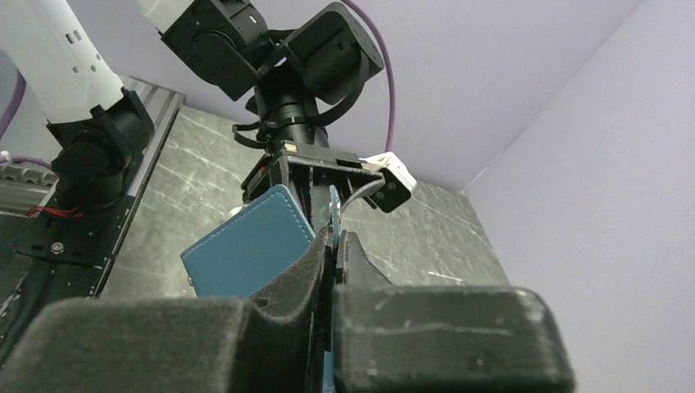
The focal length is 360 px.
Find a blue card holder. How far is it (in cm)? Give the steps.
Location: (247, 251)
Opposite edges: (195, 289), (301, 212)
Span in pixels = √((301 - 195)² + (289 - 212)²) = 131 px
Actual span ≈ 6.9 cm
Distance from the camera = focal length × actual span / span in pixels = 360 × 6.9 / 131 = 19.0 cm
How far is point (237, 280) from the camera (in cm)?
17.9
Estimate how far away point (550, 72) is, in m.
0.747
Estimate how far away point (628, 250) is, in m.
0.575
